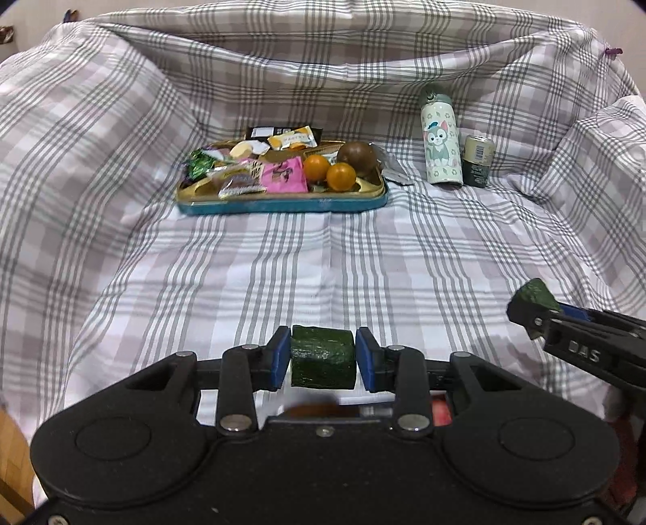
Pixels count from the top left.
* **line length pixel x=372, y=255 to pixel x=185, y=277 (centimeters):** 21.0
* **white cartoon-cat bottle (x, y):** x=441, y=141
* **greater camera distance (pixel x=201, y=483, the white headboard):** no white headboard in this image
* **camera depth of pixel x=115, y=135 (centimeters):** 31.8
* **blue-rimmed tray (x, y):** x=283, y=205
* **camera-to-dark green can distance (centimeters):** 46.6
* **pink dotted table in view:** no
